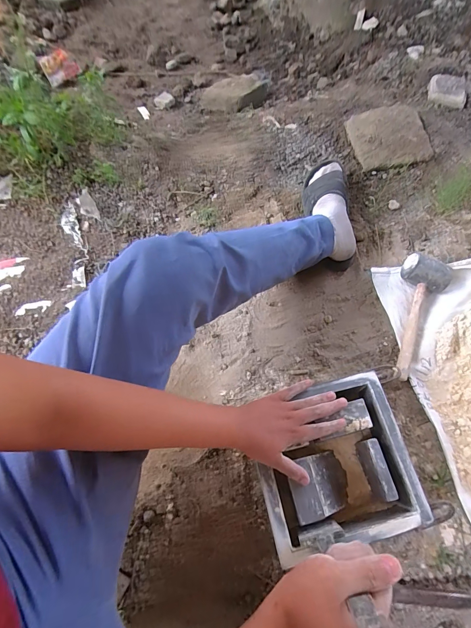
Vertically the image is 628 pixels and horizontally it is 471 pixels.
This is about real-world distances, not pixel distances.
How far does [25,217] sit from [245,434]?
811 mm

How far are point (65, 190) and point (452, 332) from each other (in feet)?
3.325

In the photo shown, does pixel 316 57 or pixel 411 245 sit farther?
pixel 316 57

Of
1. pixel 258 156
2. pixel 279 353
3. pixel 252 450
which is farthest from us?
pixel 258 156

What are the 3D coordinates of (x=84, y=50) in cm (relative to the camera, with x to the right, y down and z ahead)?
(-69.5, -122.4, 158.7)

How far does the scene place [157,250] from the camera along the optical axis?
0.463 metres

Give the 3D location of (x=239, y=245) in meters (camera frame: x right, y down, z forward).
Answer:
(0.008, -0.118, 0.563)

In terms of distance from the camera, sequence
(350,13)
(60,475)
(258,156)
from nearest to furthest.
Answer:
(60,475)
(258,156)
(350,13)

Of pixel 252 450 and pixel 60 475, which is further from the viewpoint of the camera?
pixel 252 450

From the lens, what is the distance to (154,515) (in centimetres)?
58.0

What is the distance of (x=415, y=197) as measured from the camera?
2.812 feet

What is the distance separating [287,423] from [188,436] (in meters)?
0.170

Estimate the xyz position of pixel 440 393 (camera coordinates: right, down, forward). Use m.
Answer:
(0.428, 0.166, 0.638)

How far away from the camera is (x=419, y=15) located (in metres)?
1.235

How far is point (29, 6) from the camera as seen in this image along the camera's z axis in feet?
5.389

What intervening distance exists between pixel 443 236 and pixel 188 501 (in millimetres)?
853

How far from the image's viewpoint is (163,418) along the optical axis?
0.397 metres

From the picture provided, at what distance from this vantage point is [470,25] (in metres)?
1.172

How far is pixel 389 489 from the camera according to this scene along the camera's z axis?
0.477 metres

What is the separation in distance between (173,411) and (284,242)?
381 mm

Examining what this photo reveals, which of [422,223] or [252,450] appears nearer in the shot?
[252,450]

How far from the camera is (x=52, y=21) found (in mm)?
1661

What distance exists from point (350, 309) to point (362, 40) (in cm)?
129.2
